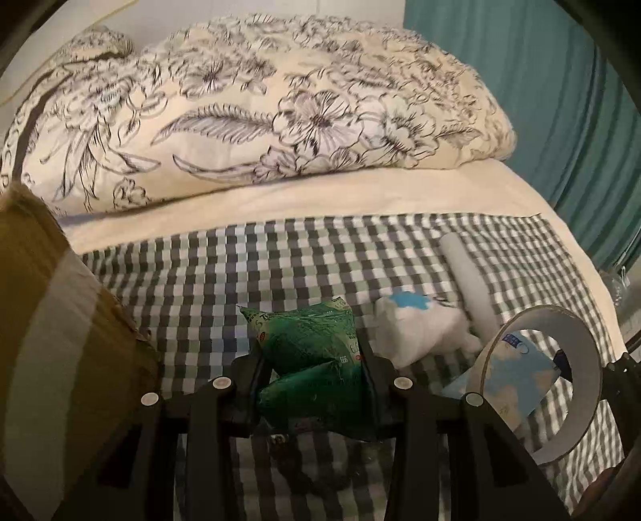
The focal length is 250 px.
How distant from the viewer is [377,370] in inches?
3.47

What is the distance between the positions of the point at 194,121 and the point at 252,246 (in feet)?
0.512

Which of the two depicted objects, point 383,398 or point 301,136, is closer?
point 383,398

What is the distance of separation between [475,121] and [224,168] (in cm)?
41.7

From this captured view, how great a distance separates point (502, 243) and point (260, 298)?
10.67 inches

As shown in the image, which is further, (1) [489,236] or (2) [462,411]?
(1) [489,236]

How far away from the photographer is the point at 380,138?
264mm

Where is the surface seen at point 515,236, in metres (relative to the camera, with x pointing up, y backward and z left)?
(0.049, -0.229, -0.256)

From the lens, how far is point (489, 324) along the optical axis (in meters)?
0.165

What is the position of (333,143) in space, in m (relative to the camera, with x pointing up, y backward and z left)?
(0.151, -0.253, -0.027)

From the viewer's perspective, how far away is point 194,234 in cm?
21.9

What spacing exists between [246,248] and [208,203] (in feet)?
0.322

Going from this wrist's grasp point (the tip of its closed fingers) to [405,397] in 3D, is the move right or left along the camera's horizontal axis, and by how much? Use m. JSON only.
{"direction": "right", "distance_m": 0.032}

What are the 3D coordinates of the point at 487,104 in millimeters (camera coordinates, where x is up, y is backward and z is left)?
(342, -308, -356)

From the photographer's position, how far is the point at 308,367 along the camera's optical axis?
0.088 meters

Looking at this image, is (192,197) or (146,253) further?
(192,197)

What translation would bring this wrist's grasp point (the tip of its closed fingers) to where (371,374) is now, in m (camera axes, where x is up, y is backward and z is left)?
(-0.002, 0.045, -0.023)

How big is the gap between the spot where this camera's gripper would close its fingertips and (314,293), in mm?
66

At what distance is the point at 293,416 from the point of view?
0.264 feet

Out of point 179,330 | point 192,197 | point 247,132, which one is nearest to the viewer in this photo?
point 179,330

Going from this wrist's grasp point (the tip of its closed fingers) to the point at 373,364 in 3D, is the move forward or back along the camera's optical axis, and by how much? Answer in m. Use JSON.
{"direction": "back", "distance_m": 0.039}

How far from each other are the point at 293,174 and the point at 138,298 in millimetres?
217

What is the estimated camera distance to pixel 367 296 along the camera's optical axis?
19.0 centimetres

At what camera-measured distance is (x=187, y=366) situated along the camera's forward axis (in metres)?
0.152

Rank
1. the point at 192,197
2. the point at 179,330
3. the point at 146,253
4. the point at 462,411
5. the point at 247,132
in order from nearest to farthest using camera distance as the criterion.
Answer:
the point at 462,411, the point at 179,330, the point at 146,253, the point at 247,132, the point at 192,197

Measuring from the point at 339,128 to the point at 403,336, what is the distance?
235mm

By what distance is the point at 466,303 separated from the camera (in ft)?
0.584
